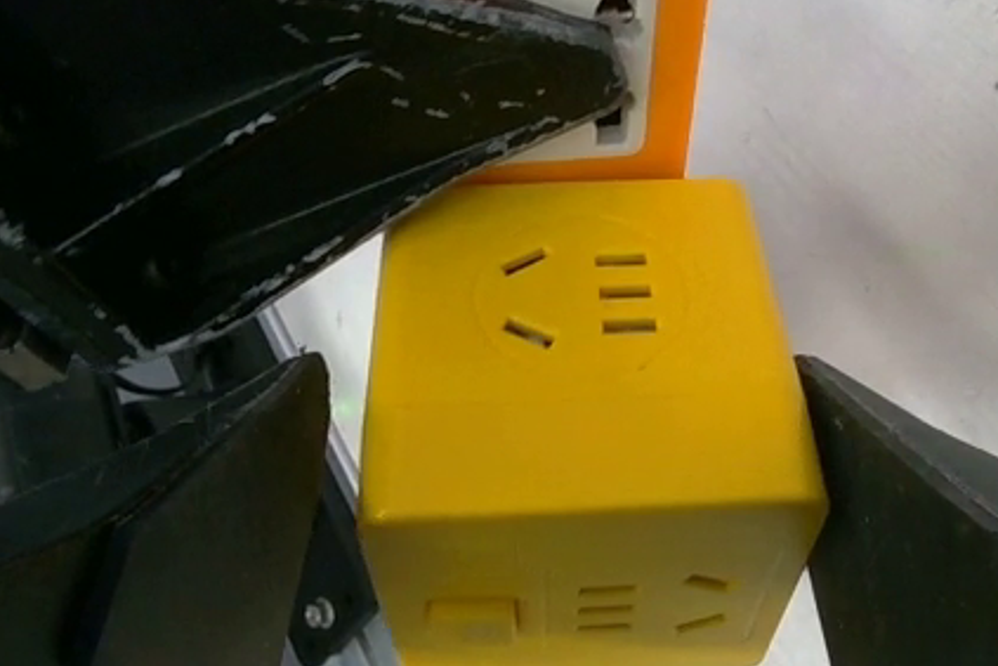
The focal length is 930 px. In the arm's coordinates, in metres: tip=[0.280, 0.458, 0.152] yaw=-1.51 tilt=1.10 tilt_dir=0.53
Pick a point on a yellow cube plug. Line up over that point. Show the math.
Yellow cube plug: at (591, 419)
Spot straight below the gripper: (552, 376)
Gap right in the picture ≈ 0.024 m
Gap up in the picture ≈ -0.002 m
Picture right, in the arm's axes = (cos(yaw), sin(yaw)) = (cos(-1.51), sin(-1.51)) = (0.061, -0.998)
Picture up, in the arm's axes = (-sin(yaw), cos(yaw)) = (0.998, 0.061)
Move = gap right · picture right + gap up · picture up = 0.024 · (0.061, -0.998) + (-0.002) · (0.998, 0.061) = (-0.001, -0.024) m
Goal = tip + move = (0.280, 0.458) + (-0.001, -0.024) = (0.279, 0.434) m
Length of the move = √((-0.001)² + (-0.024)²) = 0.024 m
Lined up before the move (within 0.02 m)? 0.024 ≥ 0.02, so no
